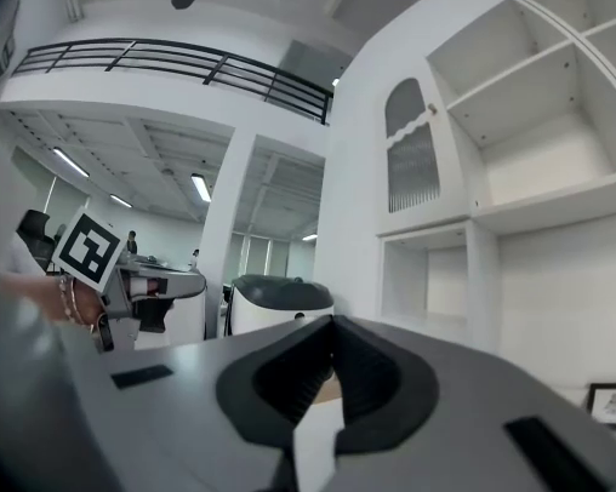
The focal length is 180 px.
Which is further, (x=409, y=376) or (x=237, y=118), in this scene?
(x=237, y=118)

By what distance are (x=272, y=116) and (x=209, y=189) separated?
223.1 centimetres

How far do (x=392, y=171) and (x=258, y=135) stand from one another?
5.364ft

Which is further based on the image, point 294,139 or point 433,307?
point 294,139

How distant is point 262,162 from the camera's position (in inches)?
98.22

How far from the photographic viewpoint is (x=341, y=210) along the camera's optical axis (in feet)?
4.521

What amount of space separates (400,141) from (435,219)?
1.034ft

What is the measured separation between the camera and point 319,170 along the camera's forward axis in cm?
240.0

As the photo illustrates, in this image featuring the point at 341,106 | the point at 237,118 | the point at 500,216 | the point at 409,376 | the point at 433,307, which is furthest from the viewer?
the point at 341,106

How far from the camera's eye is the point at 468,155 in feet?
1.079

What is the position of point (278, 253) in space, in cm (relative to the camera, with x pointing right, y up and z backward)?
(-114.5, -31.0, -708.1)

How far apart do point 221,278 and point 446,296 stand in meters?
1.480

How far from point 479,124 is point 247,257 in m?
6.977

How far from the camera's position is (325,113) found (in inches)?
85.53

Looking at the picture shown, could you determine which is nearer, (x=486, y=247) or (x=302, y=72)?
(x=486, y=247)

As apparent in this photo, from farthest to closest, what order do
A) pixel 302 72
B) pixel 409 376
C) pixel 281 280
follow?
1. pixel 302 72
2. pixel 281 280
3. pixel 409 376

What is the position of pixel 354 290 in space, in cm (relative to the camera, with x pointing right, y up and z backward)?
(27.7, -27.2, -107.1)

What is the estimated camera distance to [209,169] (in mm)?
2872

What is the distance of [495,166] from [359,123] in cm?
121.1

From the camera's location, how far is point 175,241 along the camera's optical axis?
230.52 inches

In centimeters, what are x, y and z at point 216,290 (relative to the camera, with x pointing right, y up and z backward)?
(-72.7, -35.6, -140.0)

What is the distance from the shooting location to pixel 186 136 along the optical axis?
2067 mm

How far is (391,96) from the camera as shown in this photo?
54.1 cm
